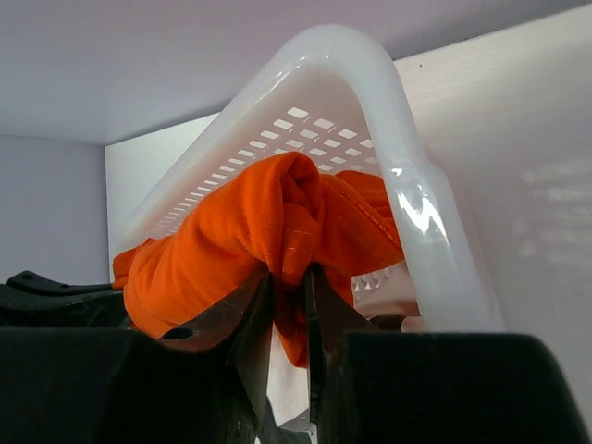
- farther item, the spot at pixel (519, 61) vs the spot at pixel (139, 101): the spot at pixel (139, 101)
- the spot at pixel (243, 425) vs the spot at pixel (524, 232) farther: the spot at pixel (524, 232)
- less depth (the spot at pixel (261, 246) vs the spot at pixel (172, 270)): the spot at pixel (261, 246)
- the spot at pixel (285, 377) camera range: 22 cm
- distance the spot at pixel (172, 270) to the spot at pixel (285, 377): 10 cm
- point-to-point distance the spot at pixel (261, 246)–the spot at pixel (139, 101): 34 cm
